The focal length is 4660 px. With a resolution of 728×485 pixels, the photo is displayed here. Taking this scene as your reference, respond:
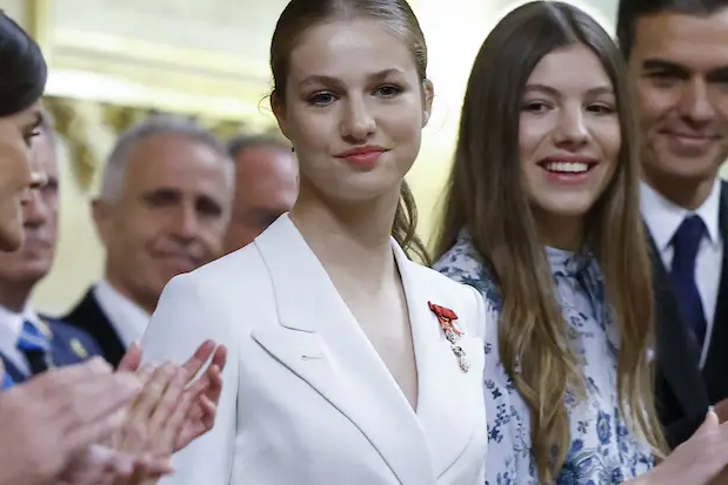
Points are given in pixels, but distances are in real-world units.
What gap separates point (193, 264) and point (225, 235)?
2.00ft

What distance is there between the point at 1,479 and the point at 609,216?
3599mm

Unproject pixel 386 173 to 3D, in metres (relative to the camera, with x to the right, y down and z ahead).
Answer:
(0.03, -0.10, 6.51)

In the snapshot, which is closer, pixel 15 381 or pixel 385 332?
pixel 385 332

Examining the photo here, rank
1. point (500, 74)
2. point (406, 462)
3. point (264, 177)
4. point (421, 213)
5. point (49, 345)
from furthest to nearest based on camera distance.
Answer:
point (421, 213) → point (264, 177) → point (49, 345) → point (500, 74) → point (406, 462)

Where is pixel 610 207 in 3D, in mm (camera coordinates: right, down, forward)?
(418, -60, 7911)

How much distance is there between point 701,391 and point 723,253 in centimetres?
63

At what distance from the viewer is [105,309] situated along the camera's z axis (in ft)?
38.2

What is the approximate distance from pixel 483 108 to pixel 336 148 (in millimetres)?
1336

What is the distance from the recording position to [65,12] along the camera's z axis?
13.3m

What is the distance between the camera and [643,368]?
787cm

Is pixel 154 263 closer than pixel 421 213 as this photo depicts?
Yes

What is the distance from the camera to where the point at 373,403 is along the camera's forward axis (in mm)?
6342

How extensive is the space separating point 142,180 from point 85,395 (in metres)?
7.72

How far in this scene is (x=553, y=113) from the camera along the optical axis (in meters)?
7.79

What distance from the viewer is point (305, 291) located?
6.45m

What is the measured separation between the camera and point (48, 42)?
13.1m

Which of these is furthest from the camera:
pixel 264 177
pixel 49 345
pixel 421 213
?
pixel 421 213

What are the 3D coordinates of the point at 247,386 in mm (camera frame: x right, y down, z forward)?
(-157, 195, 6275)

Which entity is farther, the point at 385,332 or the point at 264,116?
the point at 264,116

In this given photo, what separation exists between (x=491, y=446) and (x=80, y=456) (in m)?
2.79

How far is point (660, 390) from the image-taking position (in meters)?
8.33

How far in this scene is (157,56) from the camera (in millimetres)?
14016
